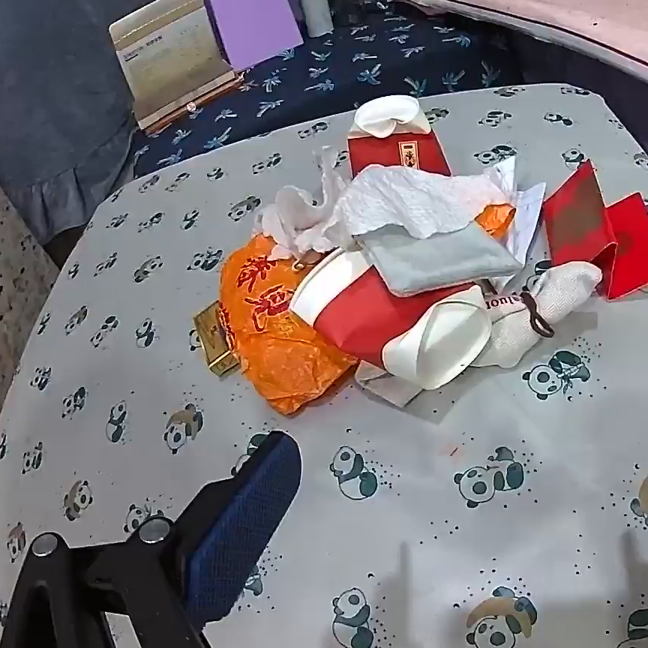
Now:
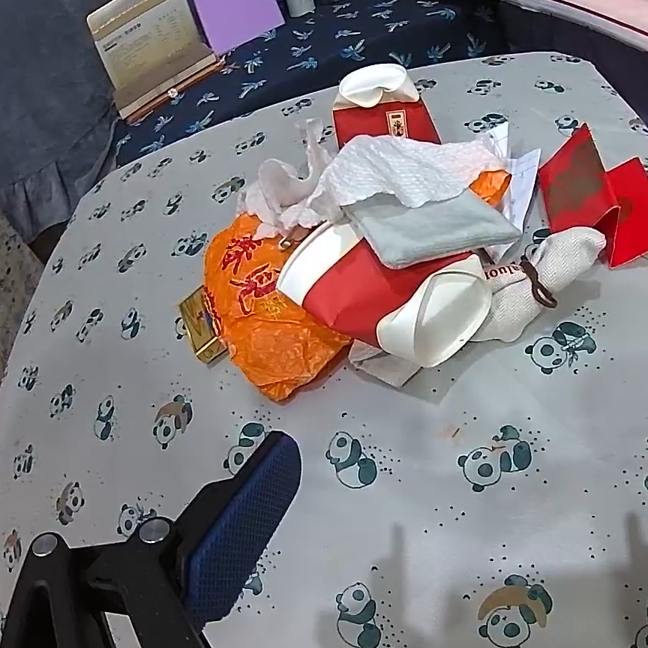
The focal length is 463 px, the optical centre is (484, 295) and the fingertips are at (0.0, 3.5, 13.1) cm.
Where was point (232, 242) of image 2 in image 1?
[247, 261]
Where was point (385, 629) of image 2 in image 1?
[378, 633]
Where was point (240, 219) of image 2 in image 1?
[256, 239]
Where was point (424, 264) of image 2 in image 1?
[429, 293]
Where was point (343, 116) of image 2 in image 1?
[357, 145]
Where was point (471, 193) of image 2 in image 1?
[477, 225]
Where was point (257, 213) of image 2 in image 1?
[273, 235]
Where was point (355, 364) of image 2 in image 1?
[361, 383]
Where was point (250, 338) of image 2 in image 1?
[263, 354]
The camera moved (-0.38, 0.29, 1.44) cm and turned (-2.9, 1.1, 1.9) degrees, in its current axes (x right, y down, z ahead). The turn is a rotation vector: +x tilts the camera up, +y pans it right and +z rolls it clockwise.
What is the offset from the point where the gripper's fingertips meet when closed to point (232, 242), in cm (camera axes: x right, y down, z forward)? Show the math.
Same point in image 1: (247, 261)
Lens distortion: too large to triangulate
Estimated depth ≈ 27.1 cm
Right of the camera ≈ -16.7 cm
Down from the camera ≈ -3.5 cm
From the fingertips = (right, down, depth) - fingertips = (-16.7, -3.5, 27.1) - (0.0, 3.5, 13.1) = (-16.7, -7.0, 14.0) cm
Between the fingers? no
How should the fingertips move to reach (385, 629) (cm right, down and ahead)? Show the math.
Same point in image 1: (378, 633)
Lens distortion: too large to triangulate
Estimated depth ≈ 16.5 cm
Right of the camera ≈ -4.5 cm
Down from the camera ≈ 15.1 cm
From the fingertips = (right, down, depth) - fingertips = (-4.5, 15.1, 16.5) - (0.0, 3.5, 13.1) = (-4.5, 11.6, 3.4) cm
Between the fingers? no
